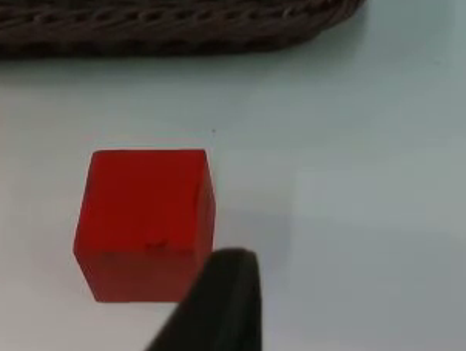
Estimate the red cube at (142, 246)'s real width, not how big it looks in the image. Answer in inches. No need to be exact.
2 in
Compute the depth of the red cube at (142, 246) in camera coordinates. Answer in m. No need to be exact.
0.38 m
